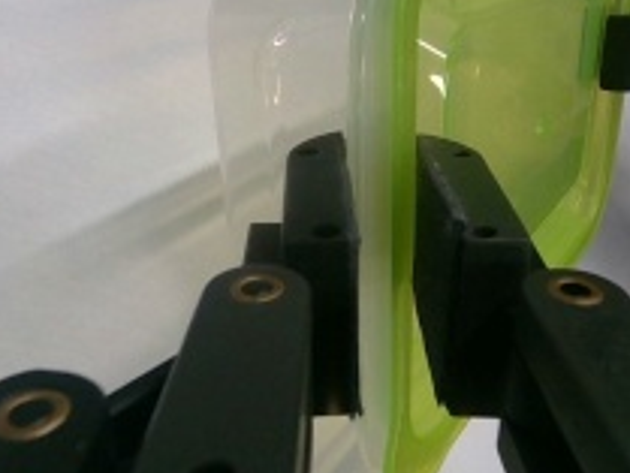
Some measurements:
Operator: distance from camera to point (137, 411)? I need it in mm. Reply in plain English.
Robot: The distance from the camera to point (137, 411) is 71 mm.
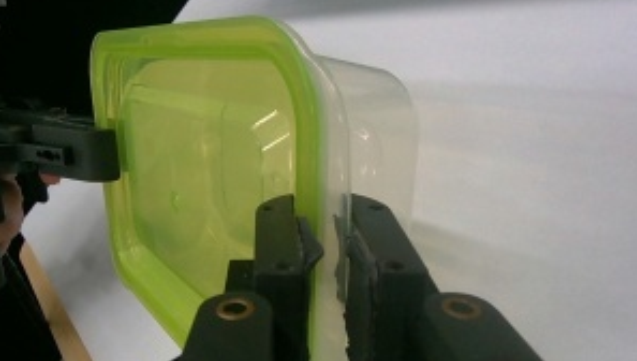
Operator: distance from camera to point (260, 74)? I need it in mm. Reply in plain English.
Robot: The distance from the camera to point (260, 74) is 150 mm.
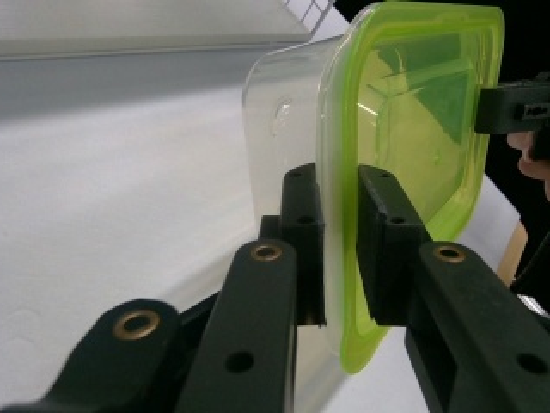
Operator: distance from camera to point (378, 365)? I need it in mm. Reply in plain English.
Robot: The distance from the camera to point (378, 365) is 217 mm.
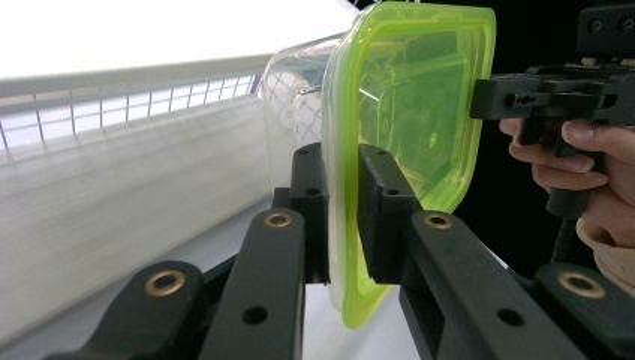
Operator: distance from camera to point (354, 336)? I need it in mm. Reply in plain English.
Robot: The distance from the camera to point (354, 336) is 326 mm.
